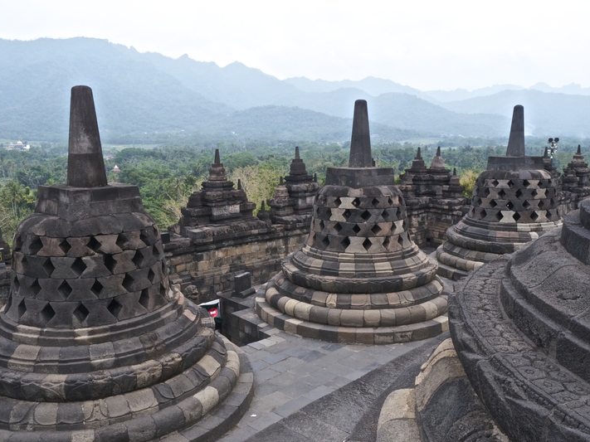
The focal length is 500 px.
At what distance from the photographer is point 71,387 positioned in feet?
14.5

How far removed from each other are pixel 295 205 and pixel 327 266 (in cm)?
913

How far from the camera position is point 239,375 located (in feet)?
18.7

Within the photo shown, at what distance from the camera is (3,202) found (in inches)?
1569

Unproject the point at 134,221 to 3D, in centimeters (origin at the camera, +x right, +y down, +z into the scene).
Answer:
(-157, 0, 491)

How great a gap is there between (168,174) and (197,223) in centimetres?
5300

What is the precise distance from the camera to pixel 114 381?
453 centimetres

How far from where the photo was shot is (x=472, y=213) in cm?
1105

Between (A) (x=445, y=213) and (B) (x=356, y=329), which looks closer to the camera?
(B) (x=356, y=329)

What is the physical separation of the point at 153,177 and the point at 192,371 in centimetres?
5585

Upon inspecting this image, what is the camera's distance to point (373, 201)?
7928 millimetres

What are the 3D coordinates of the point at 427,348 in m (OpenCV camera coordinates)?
(1.56, 1.50, 5.85)

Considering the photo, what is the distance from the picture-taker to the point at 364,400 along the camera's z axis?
565 cm

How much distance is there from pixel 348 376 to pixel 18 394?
145 inches

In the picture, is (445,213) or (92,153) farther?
(445,213)

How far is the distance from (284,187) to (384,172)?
363 inches

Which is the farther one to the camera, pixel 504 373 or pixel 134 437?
pixel 134 437

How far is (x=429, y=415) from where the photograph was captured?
2832 millimetres

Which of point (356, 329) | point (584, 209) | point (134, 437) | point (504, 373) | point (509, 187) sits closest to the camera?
point (504, 373)

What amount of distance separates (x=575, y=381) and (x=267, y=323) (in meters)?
6.32

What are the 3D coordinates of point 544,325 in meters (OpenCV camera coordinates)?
(1.23, 0.51, 2.45)

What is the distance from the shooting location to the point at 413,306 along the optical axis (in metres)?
7.78

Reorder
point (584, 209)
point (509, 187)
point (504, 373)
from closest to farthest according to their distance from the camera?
point (504, 373) → point (584, 209) → point (509, 187)
